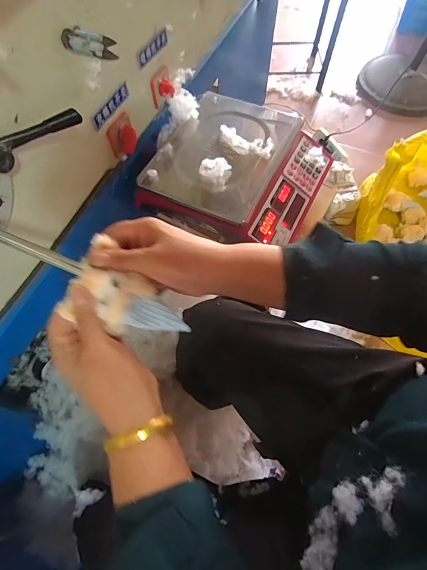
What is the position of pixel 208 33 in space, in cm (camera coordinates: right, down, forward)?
(-1.1, -57.5, 76.5)

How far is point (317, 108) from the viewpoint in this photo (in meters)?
1.47

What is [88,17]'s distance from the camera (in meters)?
0.45

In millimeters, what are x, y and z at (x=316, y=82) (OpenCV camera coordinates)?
(468, -920, 1522)

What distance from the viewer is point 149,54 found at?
0.60 m

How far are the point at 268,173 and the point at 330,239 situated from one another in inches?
14.15

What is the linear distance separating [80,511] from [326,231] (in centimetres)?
51.2

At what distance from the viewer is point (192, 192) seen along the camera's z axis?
1.994ft

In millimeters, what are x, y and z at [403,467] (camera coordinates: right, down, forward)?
(118, 113, 207)

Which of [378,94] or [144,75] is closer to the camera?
[144,75]

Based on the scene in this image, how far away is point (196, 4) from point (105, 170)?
394mm

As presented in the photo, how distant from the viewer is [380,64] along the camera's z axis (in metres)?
1.55

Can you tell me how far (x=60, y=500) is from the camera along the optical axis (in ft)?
2.13

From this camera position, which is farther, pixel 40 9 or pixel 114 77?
pixel 114 77

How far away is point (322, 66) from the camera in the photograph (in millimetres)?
1566

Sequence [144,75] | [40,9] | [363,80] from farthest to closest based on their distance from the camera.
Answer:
[363,80]
[144,75]
[40,9]

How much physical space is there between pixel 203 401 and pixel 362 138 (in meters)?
1.35

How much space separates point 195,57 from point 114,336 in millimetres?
707

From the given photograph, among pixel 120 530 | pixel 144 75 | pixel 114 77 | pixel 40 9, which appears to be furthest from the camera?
pixel 144 75

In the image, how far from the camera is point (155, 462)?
0.836 ft

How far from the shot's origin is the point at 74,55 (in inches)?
17.70

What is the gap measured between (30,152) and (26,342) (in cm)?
32.0

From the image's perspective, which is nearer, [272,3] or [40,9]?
[40,9]
